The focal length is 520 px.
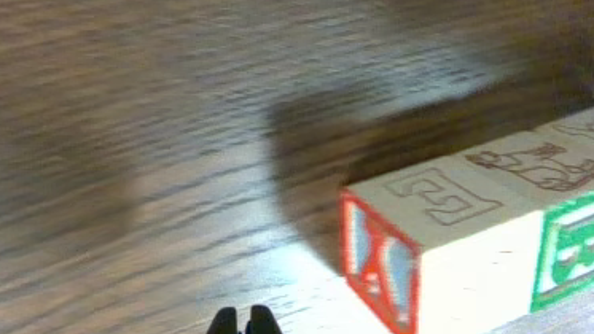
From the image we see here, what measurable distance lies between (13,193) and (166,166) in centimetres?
2.9

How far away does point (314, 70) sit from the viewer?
11.0 cm

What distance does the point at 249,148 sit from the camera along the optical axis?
0.363 feet

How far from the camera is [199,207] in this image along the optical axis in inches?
4.35

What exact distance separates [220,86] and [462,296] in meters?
0.07

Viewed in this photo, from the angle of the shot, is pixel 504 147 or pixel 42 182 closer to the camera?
pixel 42 182

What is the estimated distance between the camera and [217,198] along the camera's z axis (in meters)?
0.11

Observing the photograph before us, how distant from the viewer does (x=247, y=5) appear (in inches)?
3.86

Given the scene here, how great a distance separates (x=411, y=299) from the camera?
0.366 ft

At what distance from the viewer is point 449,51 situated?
0.13 m

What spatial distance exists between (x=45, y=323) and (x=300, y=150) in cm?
6.6

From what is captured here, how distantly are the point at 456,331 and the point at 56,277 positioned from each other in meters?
0.09

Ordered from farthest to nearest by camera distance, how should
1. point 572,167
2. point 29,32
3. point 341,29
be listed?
point 572,167 → point 341,29 → point 29,32

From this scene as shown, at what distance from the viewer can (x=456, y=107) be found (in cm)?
13.3

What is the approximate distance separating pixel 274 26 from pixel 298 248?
55 mm

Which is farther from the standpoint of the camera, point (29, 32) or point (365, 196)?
point (365, 196)

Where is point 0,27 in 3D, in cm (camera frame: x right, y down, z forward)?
(-4.9, -2.3, 8.0)

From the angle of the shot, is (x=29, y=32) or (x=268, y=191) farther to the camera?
(x=268, y=191)

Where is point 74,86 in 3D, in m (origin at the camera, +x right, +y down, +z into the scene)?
(-0.040, -0.014, 0.089)

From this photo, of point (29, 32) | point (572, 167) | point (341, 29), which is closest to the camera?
point (29, 32)

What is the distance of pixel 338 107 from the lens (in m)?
0.12

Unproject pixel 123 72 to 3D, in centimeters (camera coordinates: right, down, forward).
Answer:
(-3.2, -1.7, 9.2)

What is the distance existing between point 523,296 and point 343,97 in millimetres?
62
